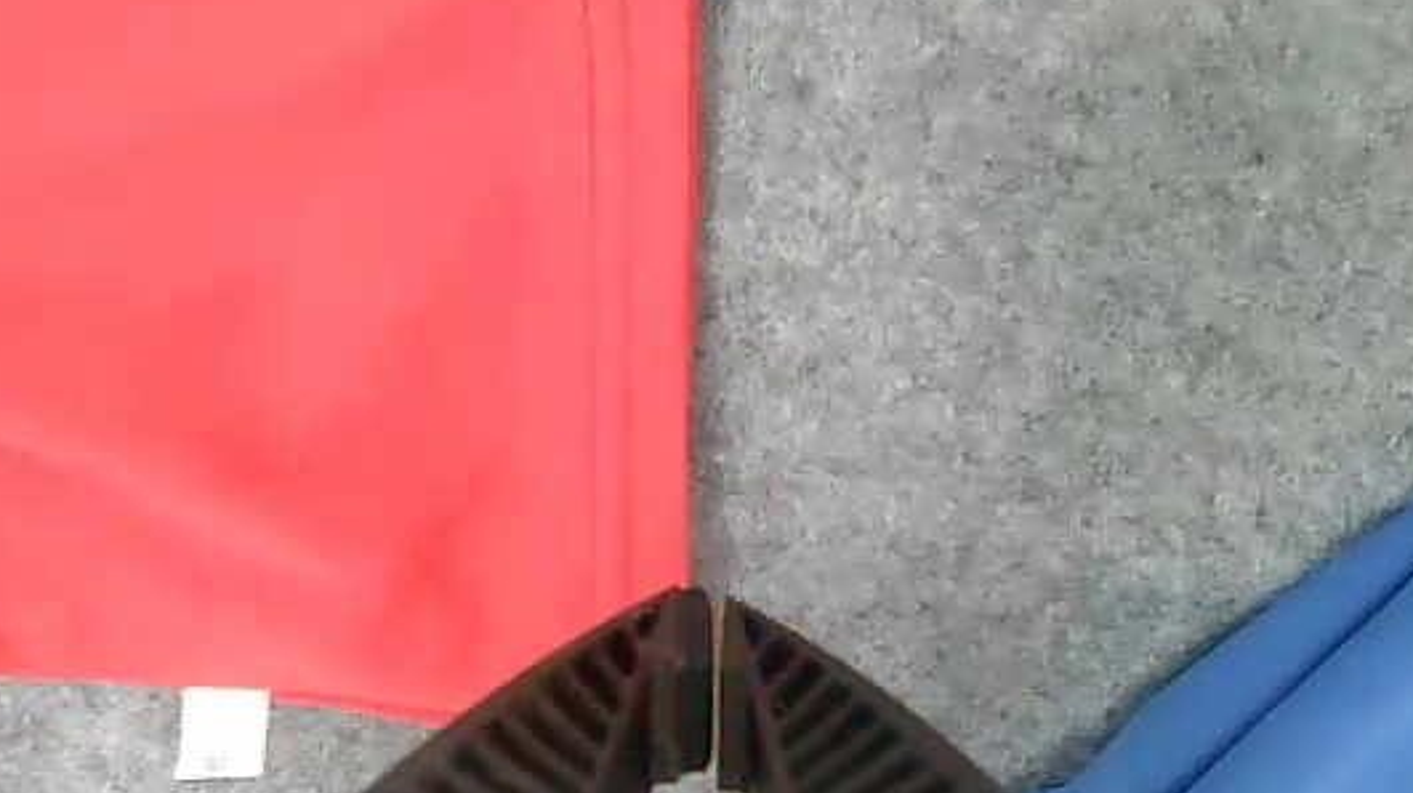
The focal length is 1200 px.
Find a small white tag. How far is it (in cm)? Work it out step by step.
Pixel: (222, 733)
Edges: (178, 733), (266, 738)
Span in the image = √((266 - 178)² + (738 - 733)²) = 88 px
Actual span ≈ 1.6 cm
Distance from the camera = focal length · actual span / span in the image = 1200 · 1.6 / 88 = 21.8 cm
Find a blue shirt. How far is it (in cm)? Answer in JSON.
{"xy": [1406, 775], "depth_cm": 23.8}
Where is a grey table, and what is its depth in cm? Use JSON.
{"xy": [1110, 190], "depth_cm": 23.2}
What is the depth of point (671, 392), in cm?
22.8
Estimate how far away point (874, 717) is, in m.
0.109
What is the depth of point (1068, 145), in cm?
22.9
